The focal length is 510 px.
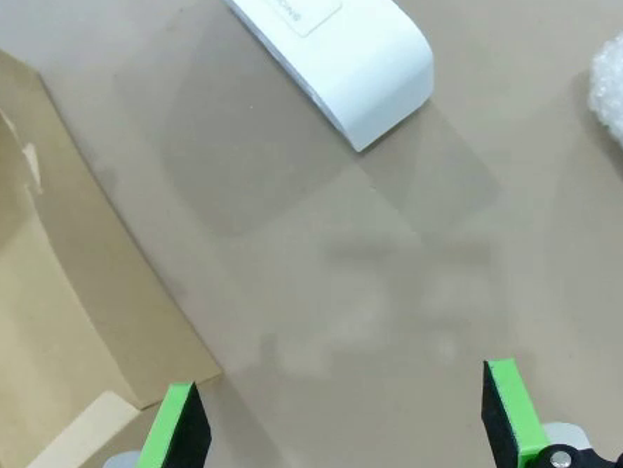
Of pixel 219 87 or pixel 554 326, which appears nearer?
pixel 554 326

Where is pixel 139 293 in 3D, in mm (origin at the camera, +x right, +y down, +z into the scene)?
(-82, 28, 234)

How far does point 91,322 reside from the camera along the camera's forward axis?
0.180 metres

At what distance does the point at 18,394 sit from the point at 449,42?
0.331 meters

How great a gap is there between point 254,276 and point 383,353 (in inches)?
2.98

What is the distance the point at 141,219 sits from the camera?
275mm

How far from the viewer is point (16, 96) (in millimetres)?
242

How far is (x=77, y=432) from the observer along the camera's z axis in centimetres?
17.2

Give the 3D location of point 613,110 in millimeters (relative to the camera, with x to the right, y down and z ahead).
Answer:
(134, -56, 195)

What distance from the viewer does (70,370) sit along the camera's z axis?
0.271 m

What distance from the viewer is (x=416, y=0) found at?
0.848 feet

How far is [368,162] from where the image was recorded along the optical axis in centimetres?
25.4

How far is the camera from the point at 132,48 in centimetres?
29.1

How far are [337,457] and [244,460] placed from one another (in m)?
0.049

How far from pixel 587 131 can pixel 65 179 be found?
0.884 feet

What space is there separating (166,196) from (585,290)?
0.226m

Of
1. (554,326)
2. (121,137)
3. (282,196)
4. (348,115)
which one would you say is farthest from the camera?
(121,137)

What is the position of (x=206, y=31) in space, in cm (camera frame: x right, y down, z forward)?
(-6.2, -11.9, 28.1)

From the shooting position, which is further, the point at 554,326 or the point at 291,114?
the point at 291,114

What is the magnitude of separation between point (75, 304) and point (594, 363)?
28.4 cm

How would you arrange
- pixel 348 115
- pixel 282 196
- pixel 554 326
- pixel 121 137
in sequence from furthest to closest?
pixel 121 137, pixel 282 196, pixel 554 326, pixel 348 115

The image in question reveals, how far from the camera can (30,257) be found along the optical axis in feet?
0.936

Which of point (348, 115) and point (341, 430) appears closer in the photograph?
point (348, 115)
